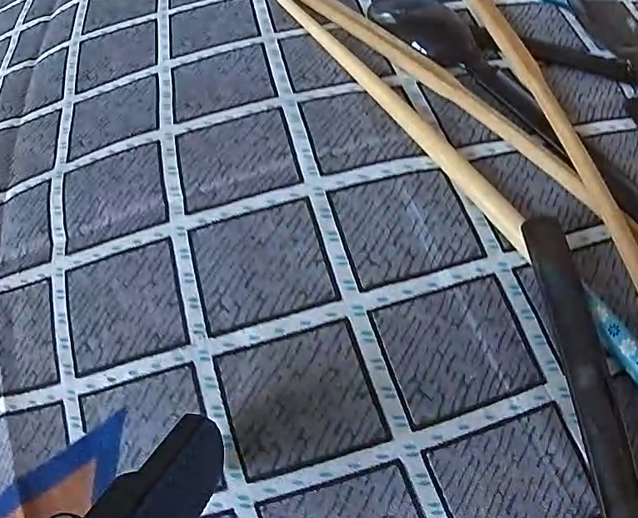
[request] Locate a dark spoon and estimate the distance from the camera (millimeters).
[reply] (585, 369), 114 millimeters
[request] Point (600, 183) is how far from the camera? Roughly is fine. Tell me briefly.
[reply] Measured from the camera, point (600, 183) is 136 millimeters away.
[request] Camera distance of point (110, 165)? Roughly is fine. Answer in a sentence.
[reply] In this image, the depth of point (110, 165) is roughly 163 millimeters.
[request] At which pixel can you see the checked desk, and how far away, in millimeters?
[reply] (14, 202), 163 millimeters
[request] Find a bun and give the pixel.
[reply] The camera can't see the bun from here.
